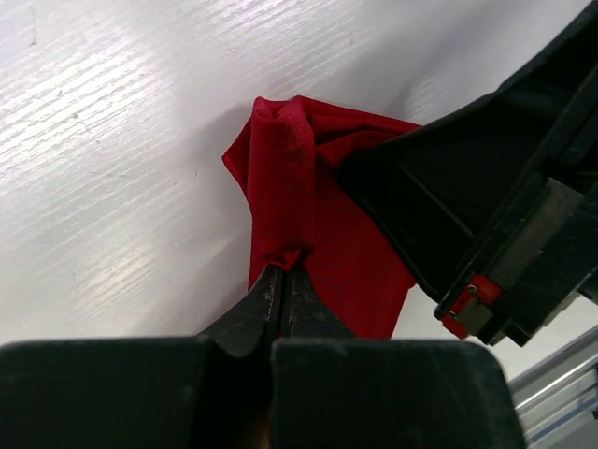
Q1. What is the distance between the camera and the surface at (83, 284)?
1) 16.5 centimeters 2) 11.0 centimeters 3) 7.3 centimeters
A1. 1) 16.5 centimeters

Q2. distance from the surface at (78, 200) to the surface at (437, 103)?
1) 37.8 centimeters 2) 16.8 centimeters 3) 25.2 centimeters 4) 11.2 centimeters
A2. 2) 16.8 centimeters

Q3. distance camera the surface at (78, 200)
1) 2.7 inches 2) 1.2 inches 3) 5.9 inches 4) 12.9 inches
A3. 3) 5.9 inches

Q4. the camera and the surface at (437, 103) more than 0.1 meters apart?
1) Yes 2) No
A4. 1) Yes

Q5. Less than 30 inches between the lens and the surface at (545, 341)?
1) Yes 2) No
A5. 1) Yes

